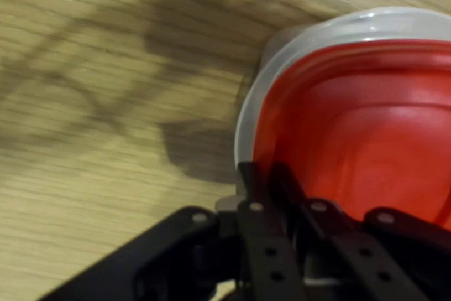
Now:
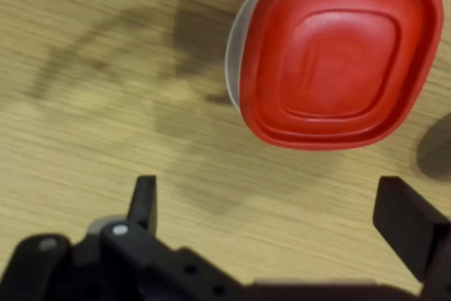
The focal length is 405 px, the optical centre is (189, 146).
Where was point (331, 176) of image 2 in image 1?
hidden
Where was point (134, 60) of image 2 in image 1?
[136, 143]
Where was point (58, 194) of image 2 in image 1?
hidden
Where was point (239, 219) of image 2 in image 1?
out of view
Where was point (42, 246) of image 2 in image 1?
on the gripper
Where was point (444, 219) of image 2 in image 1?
on the gripper
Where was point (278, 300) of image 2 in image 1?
on the gripper
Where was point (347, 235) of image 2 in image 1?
out of view
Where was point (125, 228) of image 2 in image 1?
on the gripper
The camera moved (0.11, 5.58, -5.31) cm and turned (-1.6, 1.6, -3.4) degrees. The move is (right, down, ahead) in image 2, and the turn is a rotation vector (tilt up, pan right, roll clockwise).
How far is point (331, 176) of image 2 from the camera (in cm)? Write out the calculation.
Same point in image 1: hidden, so can't triangulate
Estimated depth ≈ 38.4 cm
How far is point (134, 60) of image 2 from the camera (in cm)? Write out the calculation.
Same point in image 1: (136, 143)
Lens distortion: small
Corrected for the turn = (136, 143) rotated by (1.6, -1.6, 3.4) degrees = (125, 128)
Parallax in y = 128 - 60 = 68 px
Pixels from centre = 128 - 146 = -18 px
Depth = (focal length · move down - pixels from centre · move ahead) / parallax = (405 · 5.58 - (-18) · (-5.31)) / 68 = (2259.9 - 95.58) / 68 = 2164.32 / 68 = 31.8 cm
